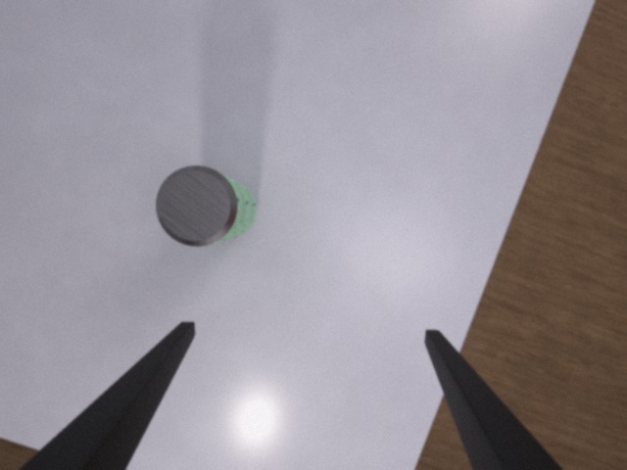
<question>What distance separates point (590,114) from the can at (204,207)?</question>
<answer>128.2cm</answer>
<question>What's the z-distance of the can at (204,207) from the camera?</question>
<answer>26.0cm</answer>
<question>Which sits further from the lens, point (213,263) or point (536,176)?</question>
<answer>Point (536,176)</answer>
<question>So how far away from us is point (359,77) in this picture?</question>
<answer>39.3cm</answer>
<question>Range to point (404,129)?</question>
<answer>39.7cm</answer>
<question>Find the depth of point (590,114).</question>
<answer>115.3cm</answer>
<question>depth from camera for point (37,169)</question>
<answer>38.5cm</answer>
